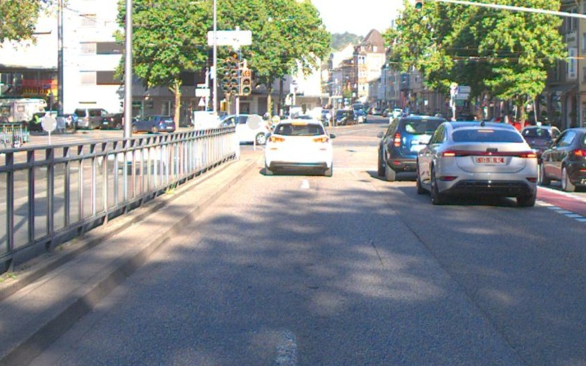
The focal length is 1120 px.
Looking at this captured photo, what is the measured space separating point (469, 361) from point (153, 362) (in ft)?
6.62

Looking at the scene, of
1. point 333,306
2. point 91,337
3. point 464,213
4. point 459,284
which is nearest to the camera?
point 91,337

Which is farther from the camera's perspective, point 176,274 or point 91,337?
point 176,274

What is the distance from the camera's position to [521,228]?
15.9 metres

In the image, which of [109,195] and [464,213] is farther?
[464,213]

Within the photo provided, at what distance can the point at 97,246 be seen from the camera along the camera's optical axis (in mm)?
11945

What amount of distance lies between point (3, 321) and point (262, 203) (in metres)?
12.4

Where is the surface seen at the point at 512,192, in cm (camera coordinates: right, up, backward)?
(394, -16, -1995)

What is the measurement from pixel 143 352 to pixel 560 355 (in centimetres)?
276

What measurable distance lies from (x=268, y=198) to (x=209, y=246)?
7.75 metres

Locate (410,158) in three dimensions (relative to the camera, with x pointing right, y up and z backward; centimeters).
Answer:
(287, 57, -2720)

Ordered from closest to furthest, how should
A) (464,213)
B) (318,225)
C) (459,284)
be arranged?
(459,284), (318,225), (464,213)

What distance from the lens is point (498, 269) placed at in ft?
38.2

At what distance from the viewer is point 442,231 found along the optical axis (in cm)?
1539

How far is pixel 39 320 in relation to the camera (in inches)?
305

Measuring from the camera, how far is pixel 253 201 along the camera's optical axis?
2016cm

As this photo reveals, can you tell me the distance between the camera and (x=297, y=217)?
56.1 ft

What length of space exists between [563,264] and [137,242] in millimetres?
4672

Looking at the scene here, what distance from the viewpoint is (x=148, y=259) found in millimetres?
11967

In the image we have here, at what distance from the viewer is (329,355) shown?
7334 mm

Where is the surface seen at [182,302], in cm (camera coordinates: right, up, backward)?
(-92, -94, -935)

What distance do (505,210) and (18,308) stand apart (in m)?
12.2
